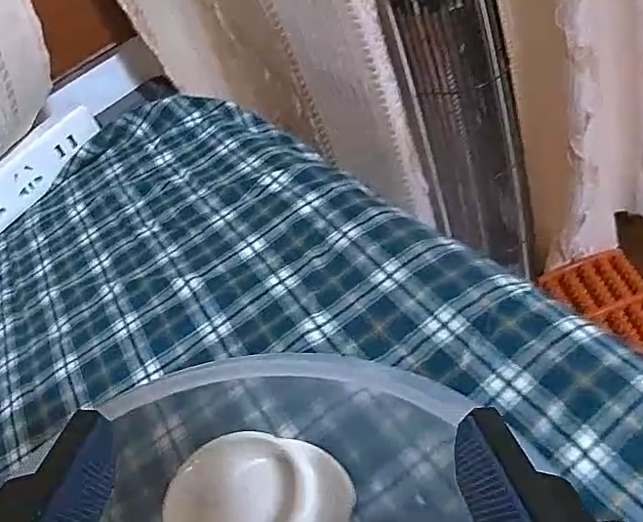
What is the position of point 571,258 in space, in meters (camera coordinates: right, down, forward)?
(0.431, -0.005, 0.976)

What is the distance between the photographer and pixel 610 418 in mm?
173

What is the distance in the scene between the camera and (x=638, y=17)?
813 mm

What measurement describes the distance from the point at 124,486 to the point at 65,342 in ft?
0.36

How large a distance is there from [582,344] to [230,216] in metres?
0.20

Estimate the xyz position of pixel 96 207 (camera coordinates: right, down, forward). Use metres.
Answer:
(-0.158, -0.038, 0.402)

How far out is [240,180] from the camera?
1.181 feet

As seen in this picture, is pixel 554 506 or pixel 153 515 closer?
pixel 554 506

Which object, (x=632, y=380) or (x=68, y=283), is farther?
(x=68, y=283)

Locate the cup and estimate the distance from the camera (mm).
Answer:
(261, 520), 167 mm

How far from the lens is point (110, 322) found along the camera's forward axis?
29.6 centimetres

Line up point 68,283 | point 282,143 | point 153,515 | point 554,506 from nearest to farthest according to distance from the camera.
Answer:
point 554,506
point 153,515
point 68,283
point 282,143

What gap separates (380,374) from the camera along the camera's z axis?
18.4cm

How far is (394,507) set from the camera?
18.1 centimetres

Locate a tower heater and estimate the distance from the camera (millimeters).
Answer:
(441, 60), 553 millimeters

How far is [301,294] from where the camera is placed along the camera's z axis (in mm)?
267

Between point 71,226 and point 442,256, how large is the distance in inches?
10.63

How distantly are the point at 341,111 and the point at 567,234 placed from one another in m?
0.54

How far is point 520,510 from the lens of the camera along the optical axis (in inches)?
3.09

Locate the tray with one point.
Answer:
[190, 404]
